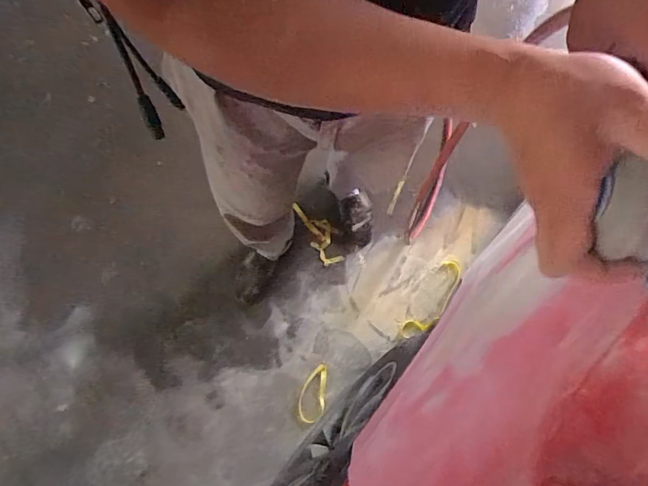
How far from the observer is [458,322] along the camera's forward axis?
1.622ft

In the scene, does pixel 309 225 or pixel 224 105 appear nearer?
pixel 224 105

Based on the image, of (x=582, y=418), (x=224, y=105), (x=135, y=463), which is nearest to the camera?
(x=582, y=418)

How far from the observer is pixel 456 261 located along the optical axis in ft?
4.323

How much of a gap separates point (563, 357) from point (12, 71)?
79.0cm

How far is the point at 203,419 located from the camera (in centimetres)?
128.1

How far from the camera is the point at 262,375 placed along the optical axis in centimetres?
130.0

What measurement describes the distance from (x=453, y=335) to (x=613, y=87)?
0.326 meters

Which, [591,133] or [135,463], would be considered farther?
[135,463]

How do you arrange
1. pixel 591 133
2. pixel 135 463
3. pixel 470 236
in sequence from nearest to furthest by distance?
pixel 591 133, pixel 135 463, pixel 470 236

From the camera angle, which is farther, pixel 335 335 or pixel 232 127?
pixel 335 335

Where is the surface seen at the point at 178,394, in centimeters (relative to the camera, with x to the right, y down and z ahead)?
(-40.9, 43.0, 126.9)

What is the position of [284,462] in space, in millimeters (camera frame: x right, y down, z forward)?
(-107, 614, 1227)

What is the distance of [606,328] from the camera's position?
0.962 feet

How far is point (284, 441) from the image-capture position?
1245 millimetres

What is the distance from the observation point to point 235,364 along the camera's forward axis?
1286mm

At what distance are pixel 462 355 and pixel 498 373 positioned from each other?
6.9cm

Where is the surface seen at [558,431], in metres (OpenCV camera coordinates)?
(0.152, 0.122, 0.268)

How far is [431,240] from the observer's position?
1.333 metres

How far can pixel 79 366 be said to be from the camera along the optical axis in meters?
1.385

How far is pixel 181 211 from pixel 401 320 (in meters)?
0.775

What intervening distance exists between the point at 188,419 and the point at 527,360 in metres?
1.154

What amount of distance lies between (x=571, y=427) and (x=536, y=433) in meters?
0.023
